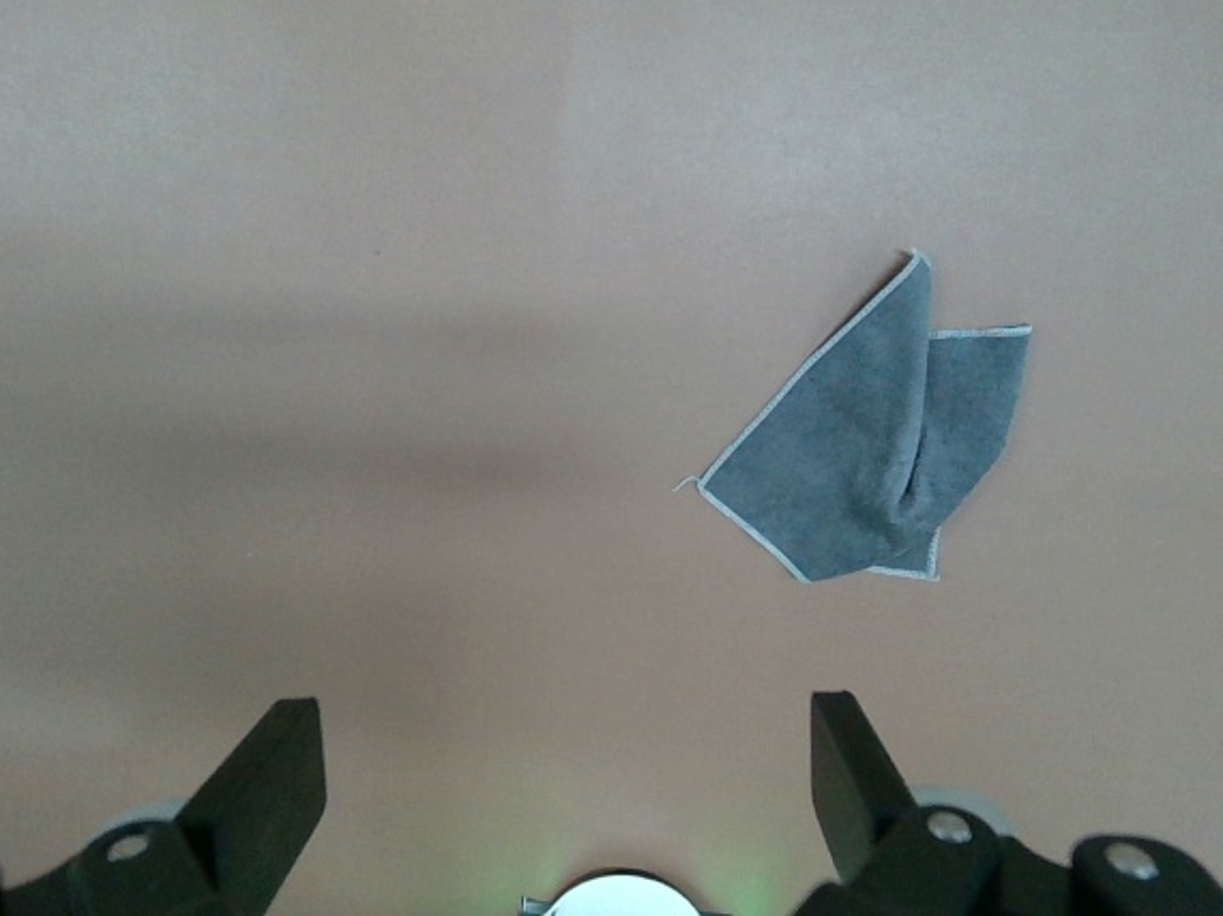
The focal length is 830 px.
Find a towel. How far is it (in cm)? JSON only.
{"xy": [880, 455], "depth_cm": 61.5}
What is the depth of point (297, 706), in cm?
14.1
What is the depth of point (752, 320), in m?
0.602
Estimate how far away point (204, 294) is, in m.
0.612
